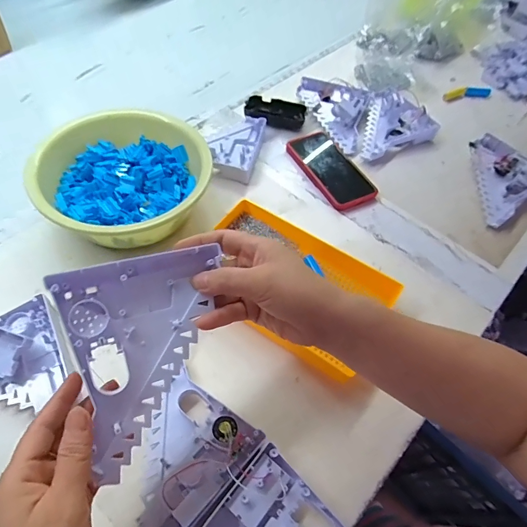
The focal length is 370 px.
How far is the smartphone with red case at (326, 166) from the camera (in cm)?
60.7
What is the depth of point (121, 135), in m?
0.477
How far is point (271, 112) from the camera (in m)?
0.660
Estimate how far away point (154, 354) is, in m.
0.283
